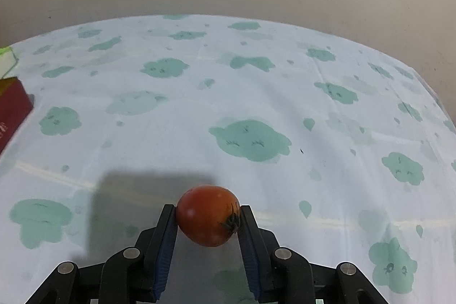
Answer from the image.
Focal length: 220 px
(1) Is the tomato at (207, 211)'s width under 7.7 cm? True or false?
Solution: True.
(2) What's the depth to the tomato at (207, 211)? Report lengths in cm.
Solution: 10.3 cm.
